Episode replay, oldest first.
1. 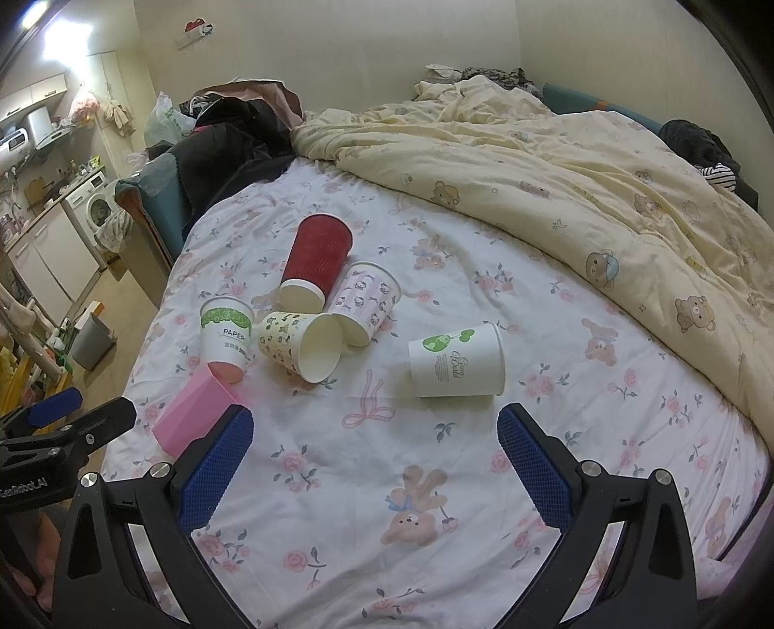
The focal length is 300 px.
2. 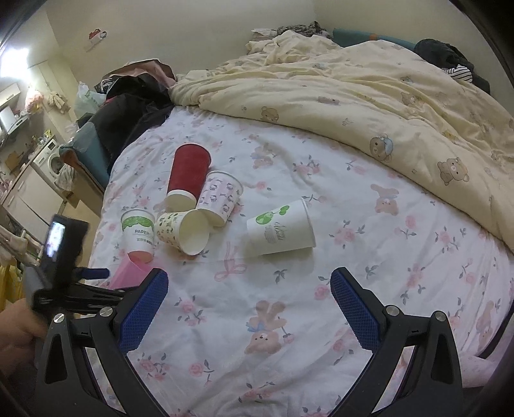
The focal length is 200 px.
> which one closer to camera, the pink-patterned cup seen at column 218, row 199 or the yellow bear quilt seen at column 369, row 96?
The pink-patterned cup
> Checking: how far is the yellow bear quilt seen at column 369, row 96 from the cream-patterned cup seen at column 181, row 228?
Approximately 54.0 cm
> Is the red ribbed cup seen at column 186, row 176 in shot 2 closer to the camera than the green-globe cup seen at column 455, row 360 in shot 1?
No
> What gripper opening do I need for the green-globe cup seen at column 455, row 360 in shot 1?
Approximately 5.8 cm
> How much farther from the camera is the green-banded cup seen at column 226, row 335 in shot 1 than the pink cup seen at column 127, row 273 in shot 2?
5.0 cm
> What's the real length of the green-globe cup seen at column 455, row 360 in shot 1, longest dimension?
Approximately 8.2 cm
